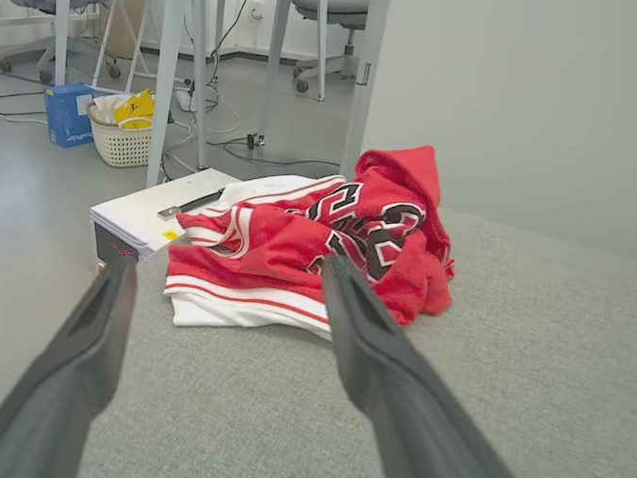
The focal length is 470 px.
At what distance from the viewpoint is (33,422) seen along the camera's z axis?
2.29 inches

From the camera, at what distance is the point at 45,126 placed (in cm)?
170.9

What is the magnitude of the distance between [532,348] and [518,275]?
9.7 centimetres

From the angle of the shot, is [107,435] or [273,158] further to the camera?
[273,158]

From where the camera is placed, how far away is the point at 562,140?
705mm

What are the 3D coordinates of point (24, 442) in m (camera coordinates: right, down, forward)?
(-0.040, 0.028, 0.056)

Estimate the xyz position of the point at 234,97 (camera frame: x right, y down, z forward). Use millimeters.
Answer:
(-421, -722, 2324)

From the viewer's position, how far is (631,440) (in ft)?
0.95

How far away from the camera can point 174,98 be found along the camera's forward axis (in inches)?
85.37

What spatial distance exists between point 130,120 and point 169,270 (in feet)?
4.00

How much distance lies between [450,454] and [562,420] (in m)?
0.27

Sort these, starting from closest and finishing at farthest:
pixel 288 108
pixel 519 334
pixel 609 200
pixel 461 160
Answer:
pixel 519 334
pixel 609 200
pixel 461 160
pixel 288 108

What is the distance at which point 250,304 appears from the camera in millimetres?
322

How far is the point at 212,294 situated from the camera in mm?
331

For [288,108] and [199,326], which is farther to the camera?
[288,108]

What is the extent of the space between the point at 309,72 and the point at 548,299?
8.249ft

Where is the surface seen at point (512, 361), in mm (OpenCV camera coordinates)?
(121, 79, 330)

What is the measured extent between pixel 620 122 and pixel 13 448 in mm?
759

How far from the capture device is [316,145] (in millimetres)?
1848

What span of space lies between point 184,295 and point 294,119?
188.3cm

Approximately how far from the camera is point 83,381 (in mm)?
68

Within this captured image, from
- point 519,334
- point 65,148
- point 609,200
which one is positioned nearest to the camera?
point 519,334

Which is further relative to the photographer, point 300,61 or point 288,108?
point 300,61
